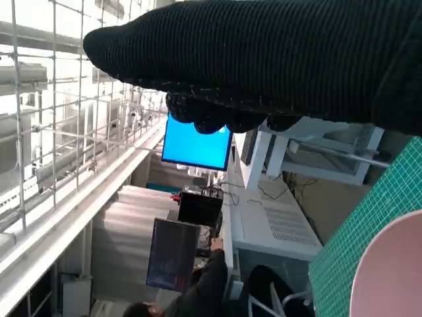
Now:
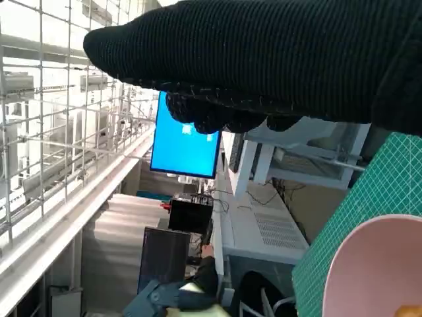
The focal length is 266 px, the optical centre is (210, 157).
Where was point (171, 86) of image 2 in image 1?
on the gripper
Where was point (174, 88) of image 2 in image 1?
on the gripper
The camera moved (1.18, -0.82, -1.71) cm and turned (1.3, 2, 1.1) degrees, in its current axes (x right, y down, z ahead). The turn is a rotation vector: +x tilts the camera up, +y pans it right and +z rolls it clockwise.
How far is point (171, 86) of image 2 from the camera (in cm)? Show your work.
Same point in image 1: it moves with the camera, so can't triangulate
Depth ≈ 7.6 cm
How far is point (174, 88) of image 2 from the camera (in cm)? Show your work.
Same point in image 1: it moves with the camera, so can't triangulate
Depth ≈ 7.6 cm
